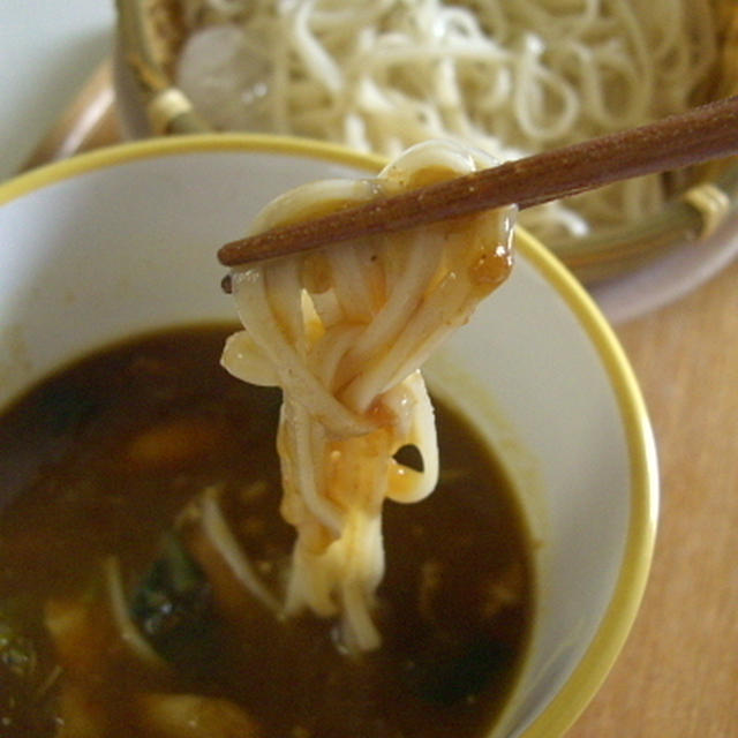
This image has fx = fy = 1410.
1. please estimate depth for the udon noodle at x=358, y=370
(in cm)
around 18.7cm
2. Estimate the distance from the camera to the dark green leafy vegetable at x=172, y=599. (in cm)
around 22.4cm
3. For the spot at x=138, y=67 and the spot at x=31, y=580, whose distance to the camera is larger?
the spot at x=138, y=67
